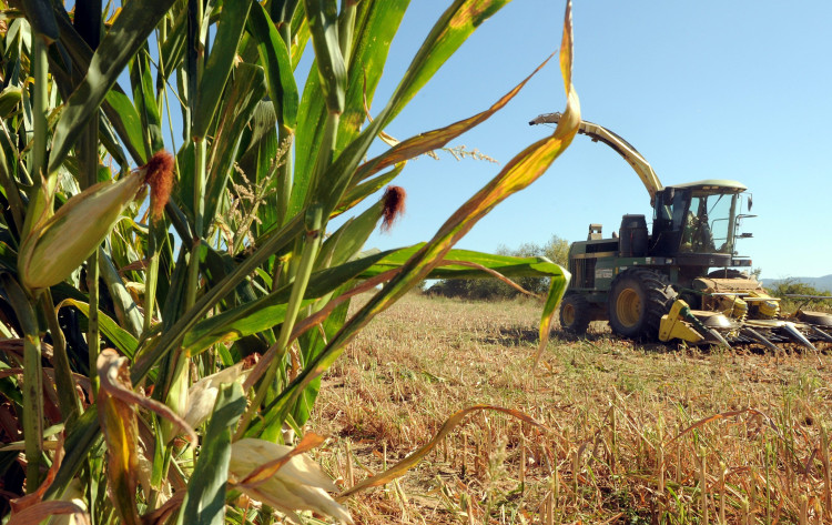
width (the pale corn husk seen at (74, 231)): 7.4 cm
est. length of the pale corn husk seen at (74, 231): 22.9 cm
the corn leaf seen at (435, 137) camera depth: 105.0 cm
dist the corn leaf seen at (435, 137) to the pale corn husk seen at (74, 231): 55.4 cm
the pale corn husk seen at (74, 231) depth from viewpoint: 88.1 cm
